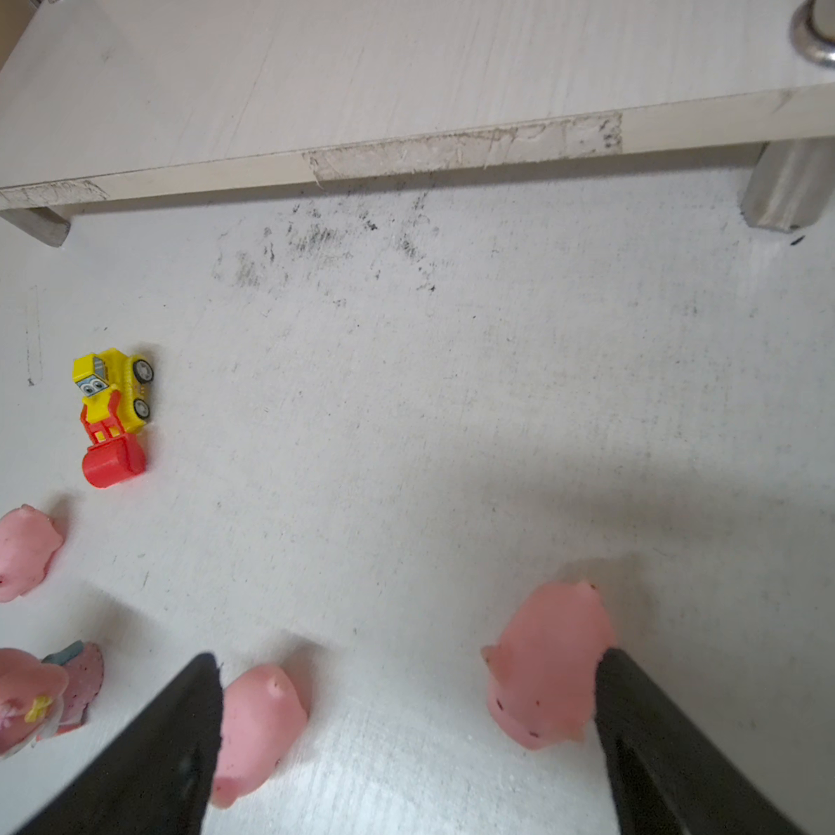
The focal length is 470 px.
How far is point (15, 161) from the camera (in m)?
0.302
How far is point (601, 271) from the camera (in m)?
0.200
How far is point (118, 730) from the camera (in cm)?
21.1
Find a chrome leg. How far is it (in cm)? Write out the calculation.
Location: (796, 173)
Edge pixels: (759, 159), (831, 194)
Span in pixels = sqrt((831 - 759)^2 + (194 - 159)^2) = 80 px
Physical span: about 2.8 cm
Depth = focal length * physical span / span in pixels = 470 * 2.8 / 80 = 16.4 cm
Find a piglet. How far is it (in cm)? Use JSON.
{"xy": [263, 709], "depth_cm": 16.9}
